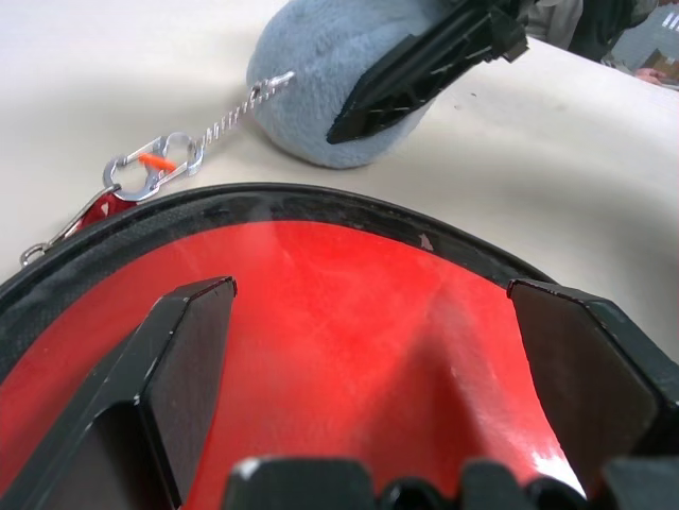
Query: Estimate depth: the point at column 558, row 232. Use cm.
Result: 20.1 cm
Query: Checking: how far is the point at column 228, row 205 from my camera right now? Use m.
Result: 0.145 m
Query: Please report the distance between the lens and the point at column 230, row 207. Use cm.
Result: 14.5 cm
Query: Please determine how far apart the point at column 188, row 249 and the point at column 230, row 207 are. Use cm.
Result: 2.5 cm
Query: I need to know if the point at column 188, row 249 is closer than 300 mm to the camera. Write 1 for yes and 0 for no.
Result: 1
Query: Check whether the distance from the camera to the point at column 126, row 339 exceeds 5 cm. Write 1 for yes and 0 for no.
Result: 1
